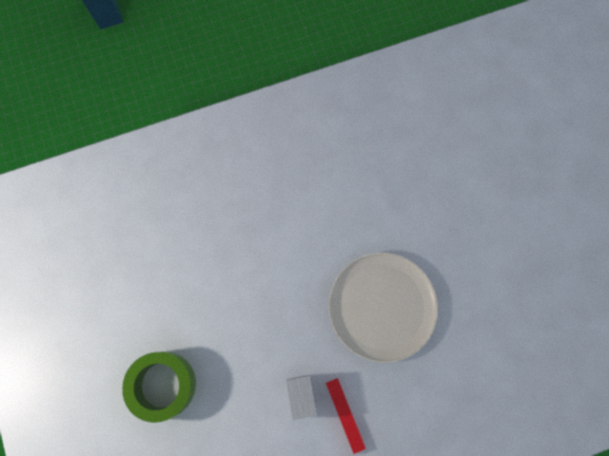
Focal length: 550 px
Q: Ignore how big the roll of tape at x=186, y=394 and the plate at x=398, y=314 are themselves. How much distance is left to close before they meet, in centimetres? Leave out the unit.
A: 25.7
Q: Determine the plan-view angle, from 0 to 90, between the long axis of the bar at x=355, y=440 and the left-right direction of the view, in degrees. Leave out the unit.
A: 68
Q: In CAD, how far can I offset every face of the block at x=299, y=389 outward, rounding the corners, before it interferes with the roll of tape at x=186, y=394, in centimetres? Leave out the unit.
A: 16.0
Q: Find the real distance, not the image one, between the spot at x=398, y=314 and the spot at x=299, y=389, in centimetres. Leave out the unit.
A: 22.4
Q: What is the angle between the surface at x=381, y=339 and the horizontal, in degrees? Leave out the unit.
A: 0
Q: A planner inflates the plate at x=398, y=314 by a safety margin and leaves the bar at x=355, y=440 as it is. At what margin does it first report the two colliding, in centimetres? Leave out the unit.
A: 5.1
